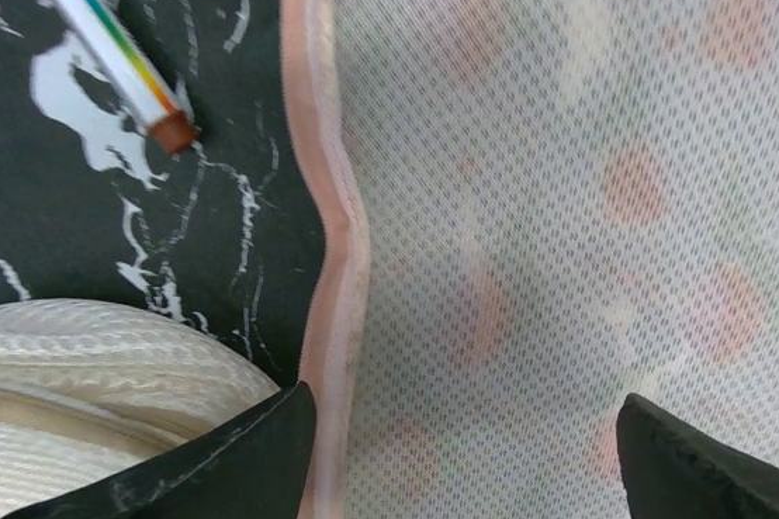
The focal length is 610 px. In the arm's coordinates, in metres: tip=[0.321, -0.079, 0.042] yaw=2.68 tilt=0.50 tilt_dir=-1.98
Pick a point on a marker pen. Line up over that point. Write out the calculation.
Marker pen: pixel (127, 66)
Going straight down, the gripper lands at: (466, 358)
Offset right in the picture ≈ -0.079 m
Offset up in the picture ≈ 0.077 m
Picture right, in the arm's axes = (cos(yaw), sin(yaw)) = (cos(2.68), sin(2.68)) = (-0.895, 0.445)
Picture up, in the arm's axes = (-sin(yaw), cos(yaw)) = (-0.445, -0.895)
Move = offset right × picture right + offset up × picture up = -0.079 × (-0.895, 0.445) + 0.077 × (-0.445, -0.895) = (0.036, -0.104) m
Goal = tip + move = (0.321, -0.079) + (0.036, -0.104) = (0.357, -0.183) m
Distance to move = √(0.036² + (-0.104)²) = 0.110 m
Lined up already (within 0.02 m)? 0.110 ≥ 0.02, so no
